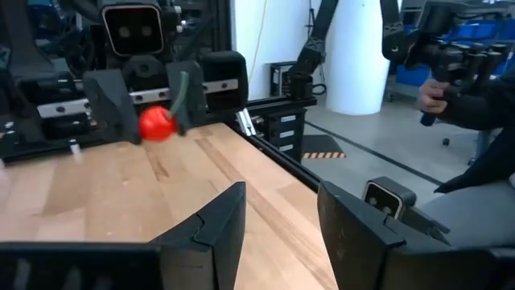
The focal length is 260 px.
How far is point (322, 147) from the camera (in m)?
2.35
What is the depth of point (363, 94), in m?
2.99
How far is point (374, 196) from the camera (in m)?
0.29
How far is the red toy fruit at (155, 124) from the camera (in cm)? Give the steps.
Actual size ~ 2.7 cm
Edge pixels: (138, 124), (176, 124)
Apparent size = 176 - 138 = 38 px
Distance from the camera = focal length * actual size / apparent size = 260 * 2.7 / 38 = 18.5 cm
